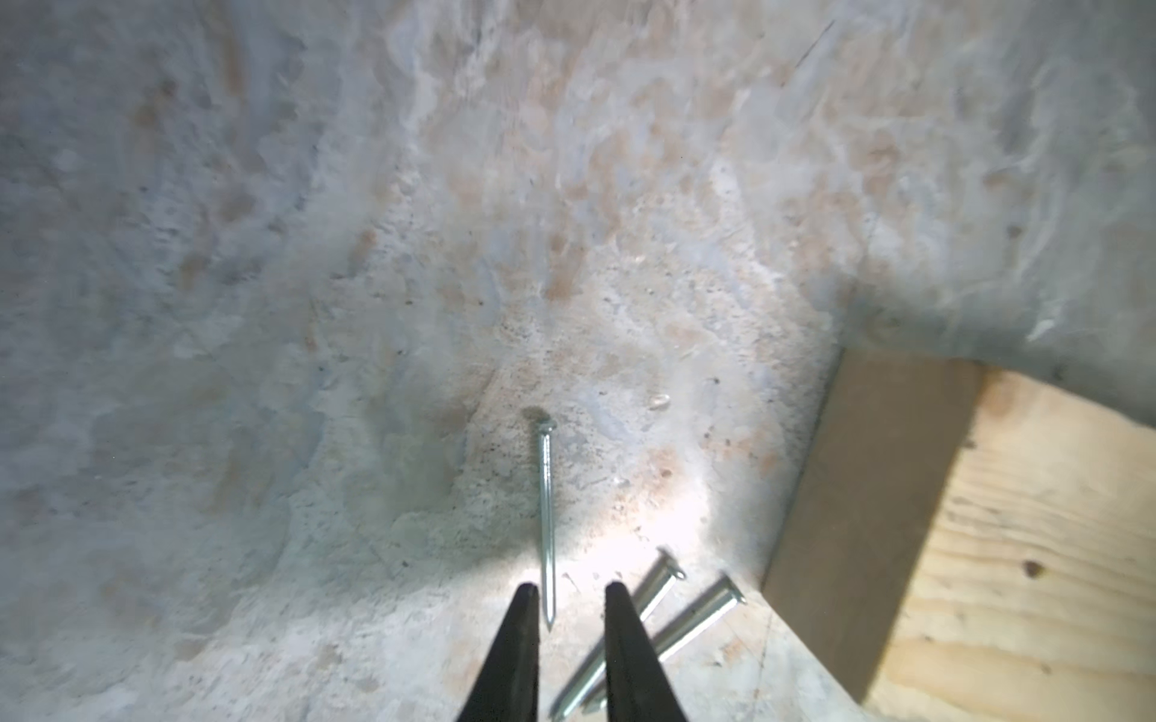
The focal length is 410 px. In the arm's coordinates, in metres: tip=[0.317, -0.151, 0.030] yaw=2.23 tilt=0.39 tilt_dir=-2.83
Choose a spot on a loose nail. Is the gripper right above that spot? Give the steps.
Loose nail: pixel (545, 512)
Where the gripper would land: (560, 544)
Error right in the image ≈ -0.004 m
Error up in the image ≈ 0.009 m
Image right, in the arm's axes = (cos(yaw), sin(yaw)) = (cos(2.23), sin(2.23)) = (-0.612, 0.790)
Image up, in the arm's axes = (-sin(yaw), cos(yaw)) = (-0.790, -0.612)
Move = error right × image right + error up × image up = -0.004 × (-0.612, 0.790) + 0.009 × (-0.790, -0.612) = (-0.005, -0.009) m
Target = tip + move = (0.317, -0.151) + (-0.005, -0.009) = (0.312, -0.160) m
Distance to move = √((-0.005)² + (-0.009)²) = 0.010 m
Lined up (within 0.02 m)? 0.010 < 0.02, so yes
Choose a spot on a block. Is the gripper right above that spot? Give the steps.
Block: pixel (1000, 532)
Where the gripper would land: (560, 544)
Error right in the image ≈ 0.096 m
Error up in the image ≈ 0.016 m
Image right, in the arm's axes = (cos(yaw), sin(yaw)) = (cos(2.23), sin(2.23)) = (-0.612, 0.790)
Image up, in the arm's axes = (-sin(yaw), cos(yaw)) = (-0.790, -0.612)
Move = error right × image right + error up × image up = 0.096 × (-0.612, 0.790) + 0.016 × (-0.790, -0.612) = (-0.071, 0.066) m
Target = tip + move = (0.317, -0.151) + (-0.071, 0.066) = (0.246, -0.085) m
Distance to move = √((-0.071)² + 0.066²) = 0.097 m
Lined up (within 0.02 m)? 0.097 ≥ 0.02, so no
